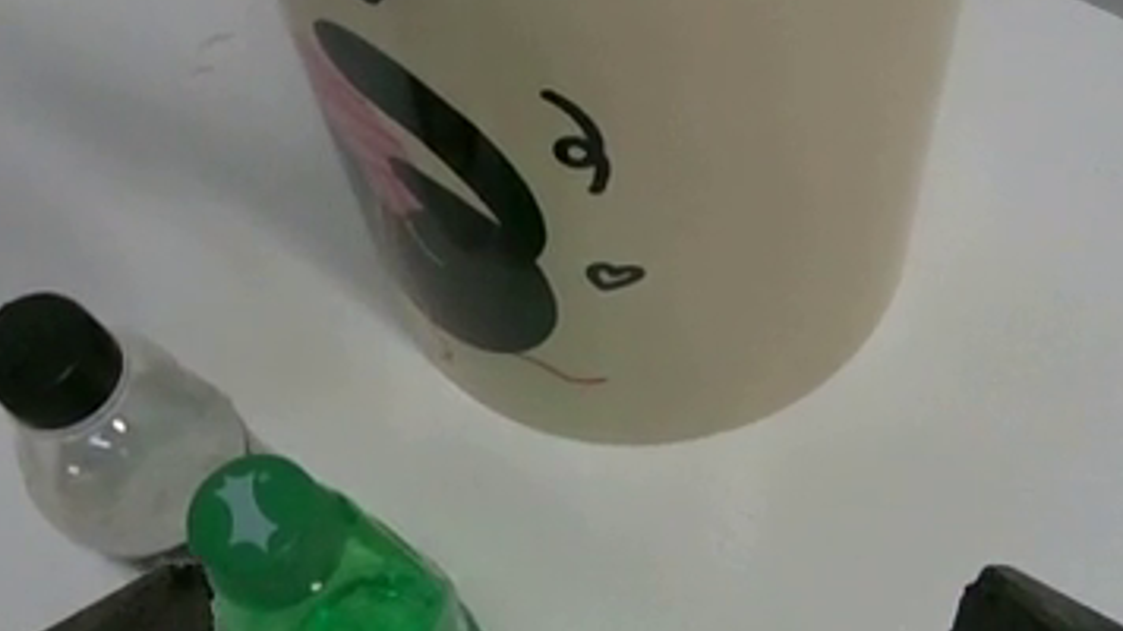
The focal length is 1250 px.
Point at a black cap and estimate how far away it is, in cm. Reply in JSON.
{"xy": [52, 364], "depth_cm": 29.0}
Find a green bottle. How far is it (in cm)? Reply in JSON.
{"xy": [345, 626], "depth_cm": 28.8}
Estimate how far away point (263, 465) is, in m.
0.270
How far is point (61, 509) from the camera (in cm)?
32.6
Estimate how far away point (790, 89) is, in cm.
29.2
